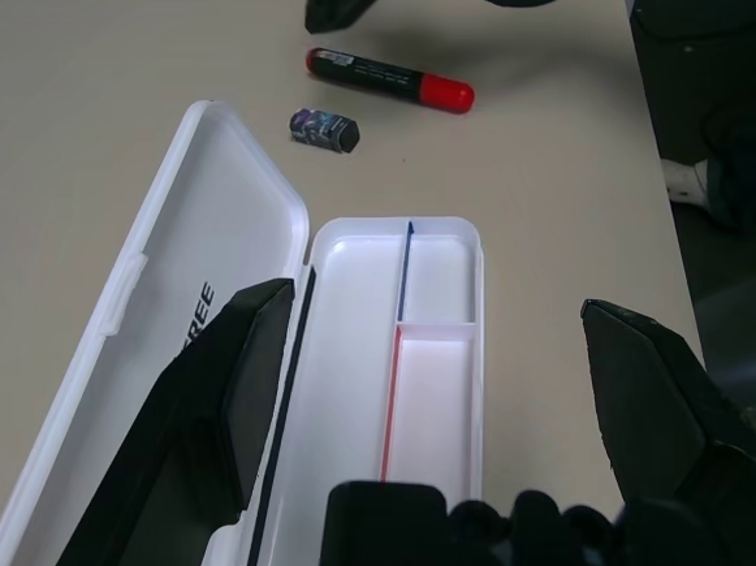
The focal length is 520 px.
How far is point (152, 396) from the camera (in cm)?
8.1
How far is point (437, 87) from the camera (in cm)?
31.8
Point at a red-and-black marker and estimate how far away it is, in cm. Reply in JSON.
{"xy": [389, 80], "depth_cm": 32.9}
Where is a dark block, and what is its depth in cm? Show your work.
Pixel: (324, 132)
Endpoints: (291, 122), (359, 139)
Span in pixels = sqrt((359 - 291)**2 + (139 - 122)**2) = 70 px
True span ~ 4.4 cm
Depth = focal length * true span / span in pixels = 520 * 4.4 / 70 = 32.7 cm
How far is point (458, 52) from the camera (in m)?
0.355
